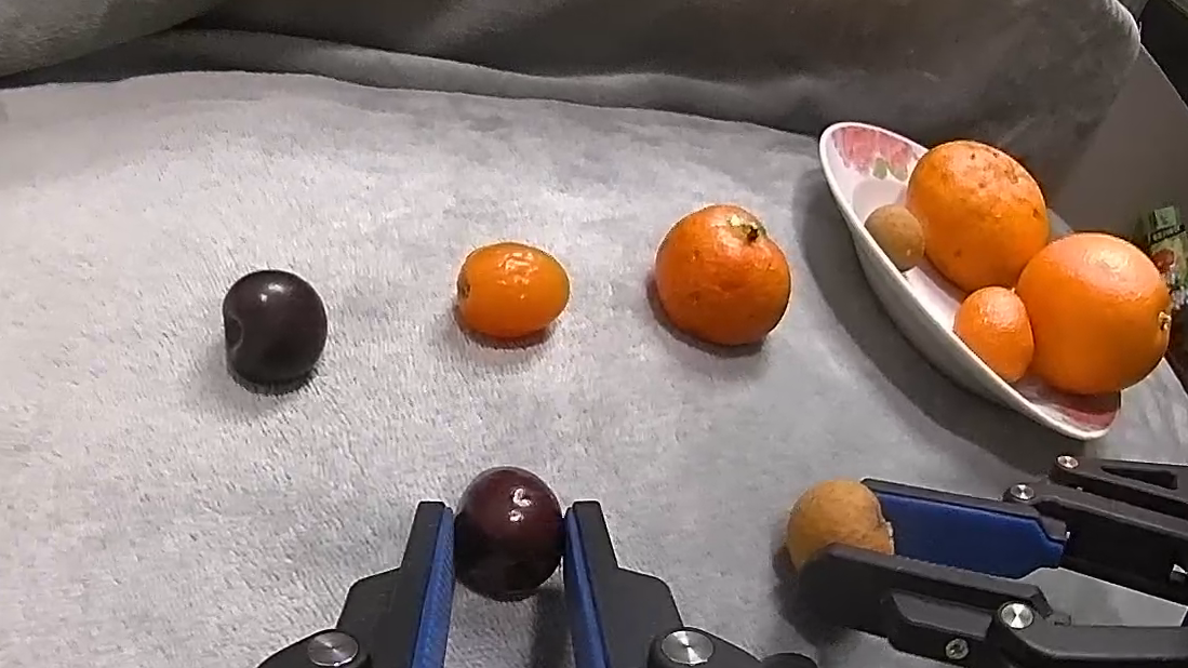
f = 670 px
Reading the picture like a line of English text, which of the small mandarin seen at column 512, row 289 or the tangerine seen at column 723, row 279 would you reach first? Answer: the small mandarin
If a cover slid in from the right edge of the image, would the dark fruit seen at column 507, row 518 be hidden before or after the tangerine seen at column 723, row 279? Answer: after
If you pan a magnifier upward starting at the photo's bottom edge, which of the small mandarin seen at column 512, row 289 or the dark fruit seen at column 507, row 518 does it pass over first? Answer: the dark fruit
